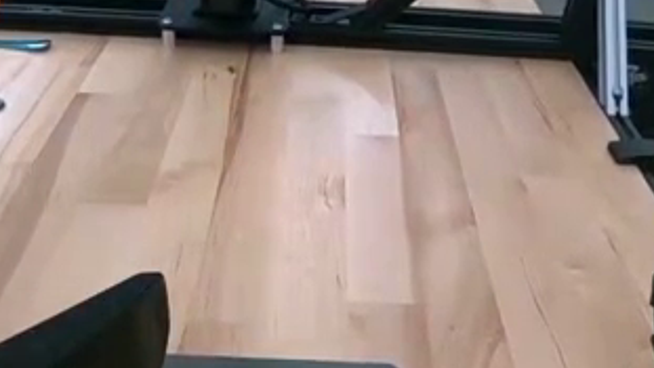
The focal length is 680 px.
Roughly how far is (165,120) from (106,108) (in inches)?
2.16

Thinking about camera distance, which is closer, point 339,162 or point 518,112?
point 339,162

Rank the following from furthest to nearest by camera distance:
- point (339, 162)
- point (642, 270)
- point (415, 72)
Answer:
point (415, 72) > point (339, 162) > point (642, 270)

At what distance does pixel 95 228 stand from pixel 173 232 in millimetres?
52

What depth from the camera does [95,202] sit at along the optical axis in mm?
484

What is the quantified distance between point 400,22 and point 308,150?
24.6 centimetres

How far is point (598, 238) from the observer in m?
0.479

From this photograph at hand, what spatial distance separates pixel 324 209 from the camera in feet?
1.613

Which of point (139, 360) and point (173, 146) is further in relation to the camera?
point (173, 146)

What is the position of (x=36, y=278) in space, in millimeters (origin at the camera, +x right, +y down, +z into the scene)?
(-177, 58, 423)

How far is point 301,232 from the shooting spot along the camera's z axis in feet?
1.538

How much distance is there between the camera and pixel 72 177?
50.8 centimetres

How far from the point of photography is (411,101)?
24.51 inches

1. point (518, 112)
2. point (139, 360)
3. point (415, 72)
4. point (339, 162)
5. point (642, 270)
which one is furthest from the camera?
point (415, 72)

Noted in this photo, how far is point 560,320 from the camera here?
413mm

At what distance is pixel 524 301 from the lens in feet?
1.394

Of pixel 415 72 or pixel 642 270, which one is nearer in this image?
pixel 642 270

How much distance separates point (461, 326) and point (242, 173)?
20.7cm

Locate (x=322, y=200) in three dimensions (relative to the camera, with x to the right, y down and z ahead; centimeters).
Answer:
(-0.3, 1.2, 49.9)

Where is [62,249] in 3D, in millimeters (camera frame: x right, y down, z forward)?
(-170, 42, 445)

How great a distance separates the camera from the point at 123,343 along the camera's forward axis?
0.090 metres

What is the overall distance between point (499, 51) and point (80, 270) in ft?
1.573

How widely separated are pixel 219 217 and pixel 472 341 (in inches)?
7.55
